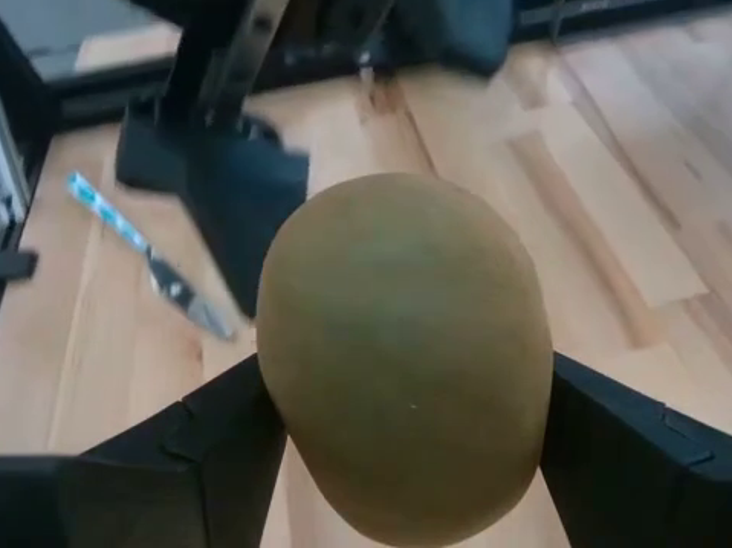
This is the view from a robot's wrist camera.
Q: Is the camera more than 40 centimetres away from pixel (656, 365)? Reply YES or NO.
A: NO.
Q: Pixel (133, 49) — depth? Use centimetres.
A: The camera is separated from pixel (133, 49) by 54.5 centimetres.
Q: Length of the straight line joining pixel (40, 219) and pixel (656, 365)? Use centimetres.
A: The 3D distance between pixel (40, 219) and pixel (656, 365) comes to 46.0 centimetres.
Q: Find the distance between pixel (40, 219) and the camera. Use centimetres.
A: Pixel (40, 219) has a depth from the camera of 40.3 centimetres.
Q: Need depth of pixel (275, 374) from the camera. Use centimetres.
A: Pixel (275, 374) lies at roughly 7.2 centimetres from the camera.
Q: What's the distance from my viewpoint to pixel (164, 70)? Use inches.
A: From the viewpoint of this photo, pixel (164, 70) is 19.0 inches away.
